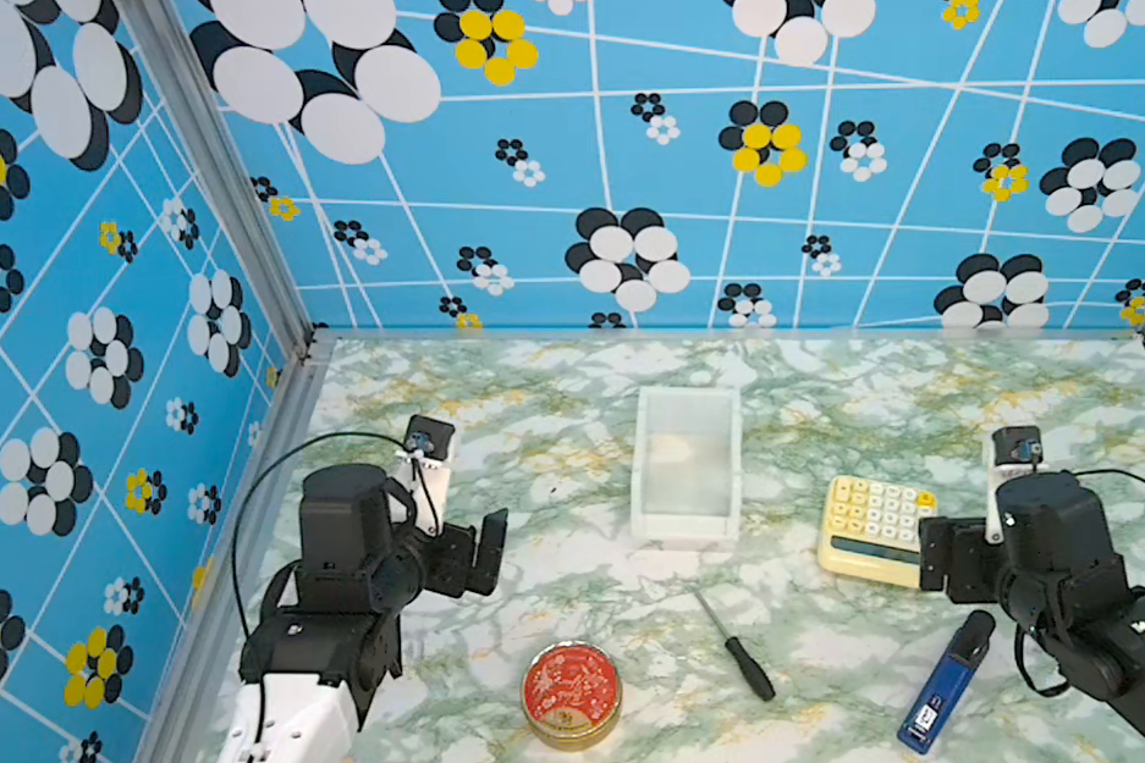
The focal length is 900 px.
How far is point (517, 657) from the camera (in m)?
0.94
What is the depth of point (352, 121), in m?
1.02
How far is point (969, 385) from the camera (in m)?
1.17
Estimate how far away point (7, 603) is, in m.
0.75
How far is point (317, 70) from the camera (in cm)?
97.1
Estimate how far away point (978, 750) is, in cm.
87.2
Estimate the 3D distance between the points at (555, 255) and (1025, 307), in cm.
64.6
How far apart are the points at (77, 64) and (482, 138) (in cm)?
39.3
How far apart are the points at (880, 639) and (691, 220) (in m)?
0.55
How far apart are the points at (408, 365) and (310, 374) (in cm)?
13.9
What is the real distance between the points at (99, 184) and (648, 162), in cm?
56.5
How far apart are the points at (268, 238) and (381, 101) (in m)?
0.26
